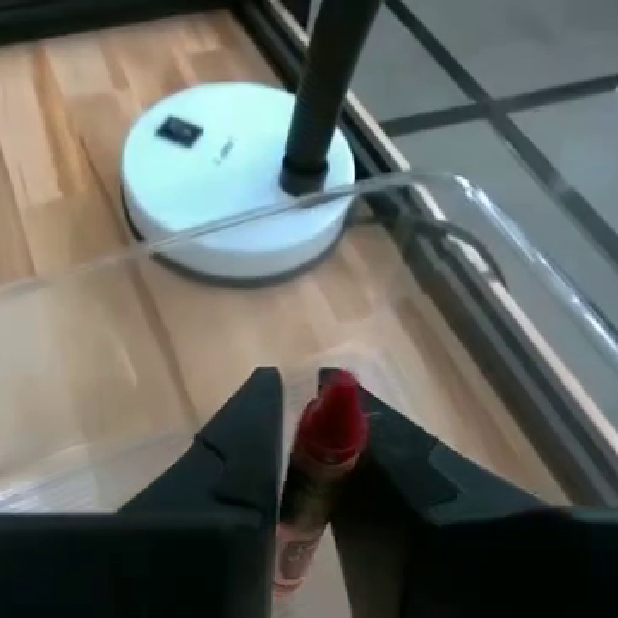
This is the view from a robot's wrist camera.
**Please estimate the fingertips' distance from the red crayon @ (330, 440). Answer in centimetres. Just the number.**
3.0

